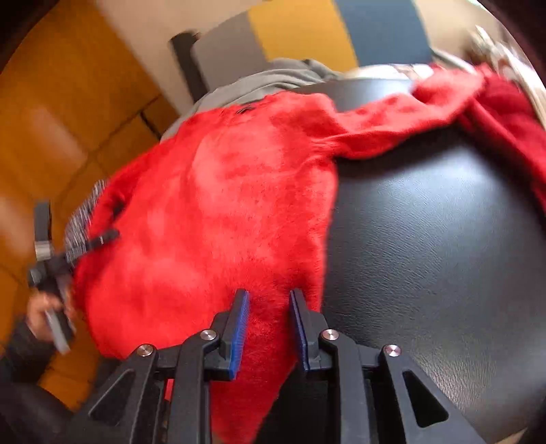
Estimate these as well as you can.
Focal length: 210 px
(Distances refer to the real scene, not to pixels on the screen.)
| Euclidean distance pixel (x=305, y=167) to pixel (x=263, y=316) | 125 mm |
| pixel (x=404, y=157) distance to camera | 152 mm |
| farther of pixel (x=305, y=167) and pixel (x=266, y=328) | pixel (x=305, y=167) |
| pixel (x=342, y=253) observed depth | 131 mm |
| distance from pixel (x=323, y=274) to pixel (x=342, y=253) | 19 mm |
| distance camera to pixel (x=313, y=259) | 125 mm |
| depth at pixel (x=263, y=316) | 118 mm |
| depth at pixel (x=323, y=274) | 128 mm |
